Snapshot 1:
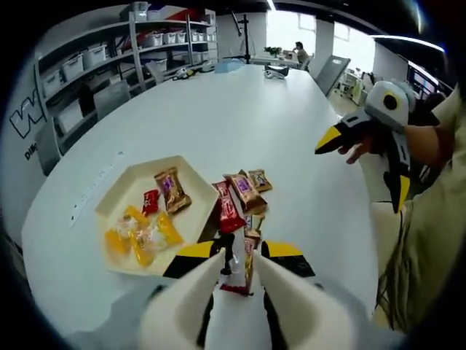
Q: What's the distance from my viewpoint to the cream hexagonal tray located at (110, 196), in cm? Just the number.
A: 20.0
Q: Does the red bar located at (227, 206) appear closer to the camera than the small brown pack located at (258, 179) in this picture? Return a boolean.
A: true
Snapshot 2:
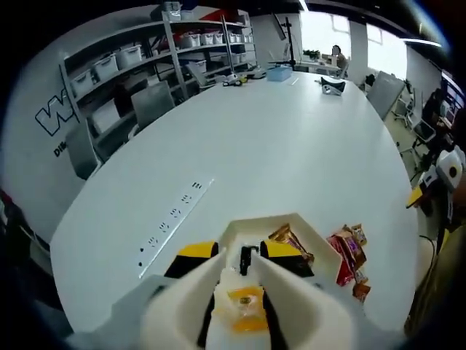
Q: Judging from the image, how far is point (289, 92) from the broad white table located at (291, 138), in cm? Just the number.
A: 49.1
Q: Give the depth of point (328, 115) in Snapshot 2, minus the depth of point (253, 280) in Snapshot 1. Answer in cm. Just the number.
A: 37.2
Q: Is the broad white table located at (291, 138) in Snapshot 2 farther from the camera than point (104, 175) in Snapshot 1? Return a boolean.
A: true
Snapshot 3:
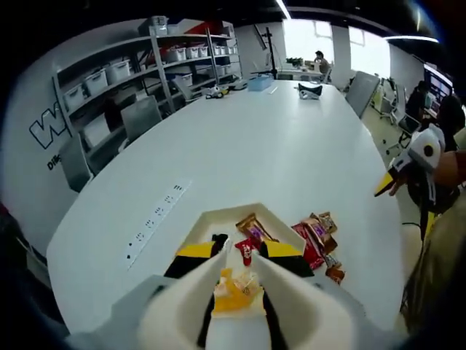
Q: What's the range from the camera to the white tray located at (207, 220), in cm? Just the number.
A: 28.4
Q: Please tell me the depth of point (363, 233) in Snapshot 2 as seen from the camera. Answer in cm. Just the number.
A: 19.8
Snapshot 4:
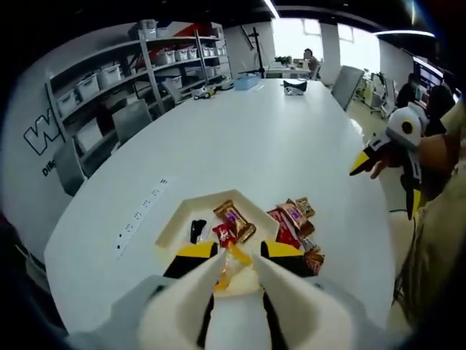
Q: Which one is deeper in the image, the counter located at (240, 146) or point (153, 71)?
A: point (153, 71)
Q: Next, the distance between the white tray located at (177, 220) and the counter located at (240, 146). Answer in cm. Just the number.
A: 29.5
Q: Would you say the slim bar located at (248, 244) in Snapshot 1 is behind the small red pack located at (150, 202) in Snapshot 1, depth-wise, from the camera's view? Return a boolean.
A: false
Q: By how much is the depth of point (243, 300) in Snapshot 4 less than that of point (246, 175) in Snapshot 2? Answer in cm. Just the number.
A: 18.1
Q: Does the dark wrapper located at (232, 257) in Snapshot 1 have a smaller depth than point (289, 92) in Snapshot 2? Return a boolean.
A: true
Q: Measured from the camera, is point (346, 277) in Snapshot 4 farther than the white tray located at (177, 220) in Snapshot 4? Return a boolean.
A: false
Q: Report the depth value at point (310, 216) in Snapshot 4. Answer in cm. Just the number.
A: 26.3
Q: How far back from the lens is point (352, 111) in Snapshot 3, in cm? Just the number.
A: 65.0
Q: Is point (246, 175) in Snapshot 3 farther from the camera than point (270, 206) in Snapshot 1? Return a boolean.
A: true
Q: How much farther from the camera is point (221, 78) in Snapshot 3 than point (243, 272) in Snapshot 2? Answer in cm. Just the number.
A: 283.7
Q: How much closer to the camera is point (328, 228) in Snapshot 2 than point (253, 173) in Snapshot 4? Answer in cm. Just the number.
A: 14.2
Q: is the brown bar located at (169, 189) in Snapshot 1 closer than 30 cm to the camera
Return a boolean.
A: true
